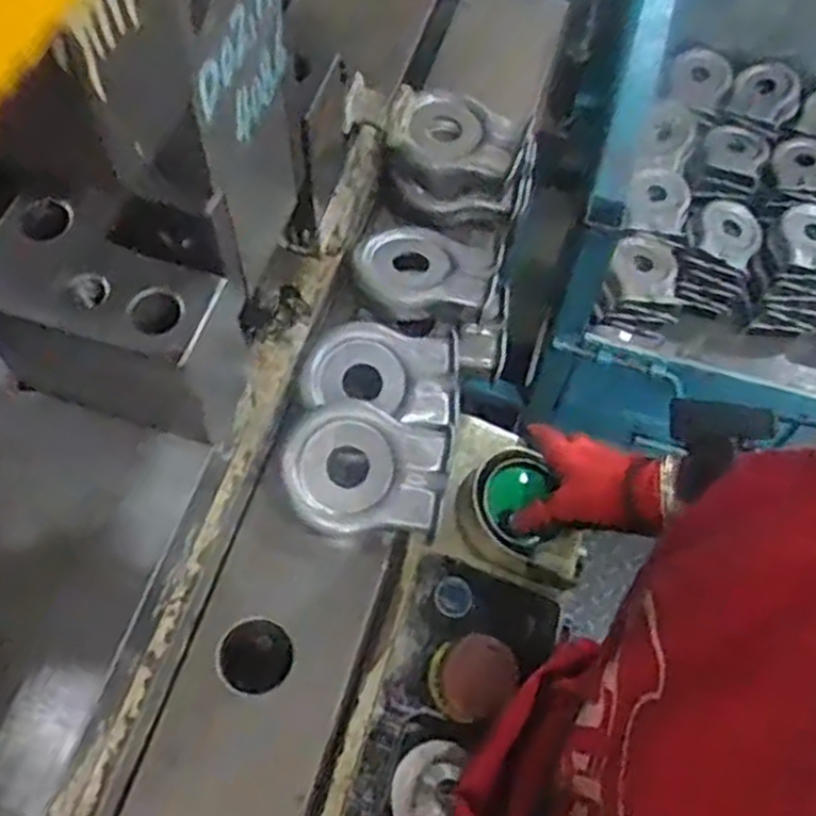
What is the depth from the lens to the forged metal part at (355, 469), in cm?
62.7
